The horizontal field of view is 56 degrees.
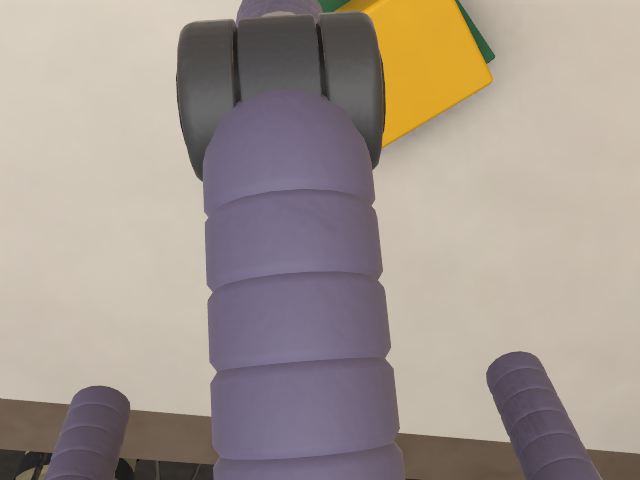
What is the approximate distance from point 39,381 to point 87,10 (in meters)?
0.211

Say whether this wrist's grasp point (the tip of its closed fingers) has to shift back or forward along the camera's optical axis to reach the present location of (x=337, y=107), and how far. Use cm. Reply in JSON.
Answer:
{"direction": "back", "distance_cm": 8.6}

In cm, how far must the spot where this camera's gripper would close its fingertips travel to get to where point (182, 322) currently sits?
20.1

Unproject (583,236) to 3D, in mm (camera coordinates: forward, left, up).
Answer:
(302, -131, 2)

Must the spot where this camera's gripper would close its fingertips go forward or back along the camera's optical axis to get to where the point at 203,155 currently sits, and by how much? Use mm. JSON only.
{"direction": "back", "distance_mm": 84}

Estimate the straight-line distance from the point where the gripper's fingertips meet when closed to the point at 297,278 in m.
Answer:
0.091

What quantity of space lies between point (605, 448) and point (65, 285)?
0.359 metres

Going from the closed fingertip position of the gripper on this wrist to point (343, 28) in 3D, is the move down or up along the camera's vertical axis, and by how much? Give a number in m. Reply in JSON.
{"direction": "up", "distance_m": 0.028}

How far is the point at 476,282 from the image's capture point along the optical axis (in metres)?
0.316

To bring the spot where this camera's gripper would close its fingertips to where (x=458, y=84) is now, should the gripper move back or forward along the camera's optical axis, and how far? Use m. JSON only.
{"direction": "forward", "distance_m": 0.093}

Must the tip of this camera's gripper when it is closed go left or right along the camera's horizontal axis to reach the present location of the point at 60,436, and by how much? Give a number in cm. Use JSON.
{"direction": "left", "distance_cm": 5.3}

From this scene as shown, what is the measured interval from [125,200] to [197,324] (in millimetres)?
81

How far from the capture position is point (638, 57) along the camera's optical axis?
0.818ft

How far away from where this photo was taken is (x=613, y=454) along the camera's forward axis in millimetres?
502

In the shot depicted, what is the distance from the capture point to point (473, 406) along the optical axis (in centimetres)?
37.5

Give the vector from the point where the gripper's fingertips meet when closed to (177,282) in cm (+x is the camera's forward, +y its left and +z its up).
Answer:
(17.0, 6.7, -1.0)

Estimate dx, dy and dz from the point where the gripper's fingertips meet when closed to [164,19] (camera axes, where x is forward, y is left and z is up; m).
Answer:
(0.096, 0.055, 0.094)

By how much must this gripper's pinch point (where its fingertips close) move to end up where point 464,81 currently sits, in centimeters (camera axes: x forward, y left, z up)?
(9.3, -5.8, 7.0)

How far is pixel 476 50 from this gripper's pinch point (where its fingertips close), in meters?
0.132

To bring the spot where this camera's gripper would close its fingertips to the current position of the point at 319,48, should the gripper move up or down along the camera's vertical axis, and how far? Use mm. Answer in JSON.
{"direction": "up", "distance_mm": 27}
